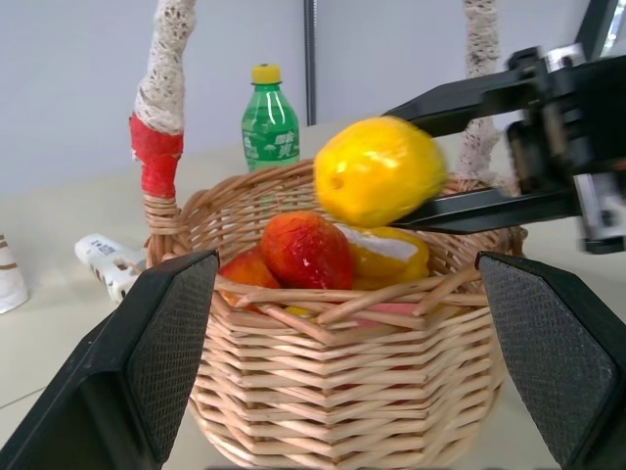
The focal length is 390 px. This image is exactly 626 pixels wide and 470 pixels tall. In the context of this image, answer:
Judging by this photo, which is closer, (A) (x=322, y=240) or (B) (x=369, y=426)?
(B) (x=369, y=426)

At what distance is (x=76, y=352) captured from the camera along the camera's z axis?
61mm

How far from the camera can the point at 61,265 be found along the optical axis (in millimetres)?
367

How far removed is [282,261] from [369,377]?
0.326 ft

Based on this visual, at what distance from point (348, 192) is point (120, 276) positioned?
0.803 ft

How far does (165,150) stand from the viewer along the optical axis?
164 millimetres

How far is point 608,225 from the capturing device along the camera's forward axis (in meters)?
0.13

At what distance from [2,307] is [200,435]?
0.714ft

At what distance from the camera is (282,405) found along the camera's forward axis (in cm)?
15.1

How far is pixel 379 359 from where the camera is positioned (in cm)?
14.0

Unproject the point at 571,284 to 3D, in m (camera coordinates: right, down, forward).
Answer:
(0.049, 0.009, 0.073)

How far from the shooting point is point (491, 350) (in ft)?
0.54

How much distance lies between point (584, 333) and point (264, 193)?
0.25 meters

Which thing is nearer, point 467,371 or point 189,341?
point 189,341

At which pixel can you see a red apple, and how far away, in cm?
(304, 248), 22.3 cm

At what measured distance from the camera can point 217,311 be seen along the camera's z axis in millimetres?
149

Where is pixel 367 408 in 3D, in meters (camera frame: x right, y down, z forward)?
(0.021, 0.067, 0.149)

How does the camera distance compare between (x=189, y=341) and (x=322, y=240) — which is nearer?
(x=189, y=341)

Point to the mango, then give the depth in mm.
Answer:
(386,256), 254 mm
